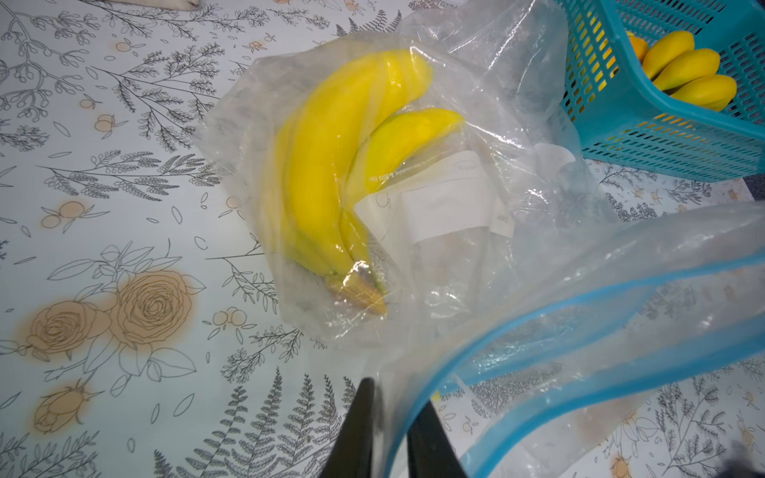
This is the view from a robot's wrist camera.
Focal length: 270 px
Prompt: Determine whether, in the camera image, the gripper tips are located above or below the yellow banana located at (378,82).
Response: below

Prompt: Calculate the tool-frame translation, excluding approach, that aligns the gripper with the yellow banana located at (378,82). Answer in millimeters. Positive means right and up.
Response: [-5, 93]

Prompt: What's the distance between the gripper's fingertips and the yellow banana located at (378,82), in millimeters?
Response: 159

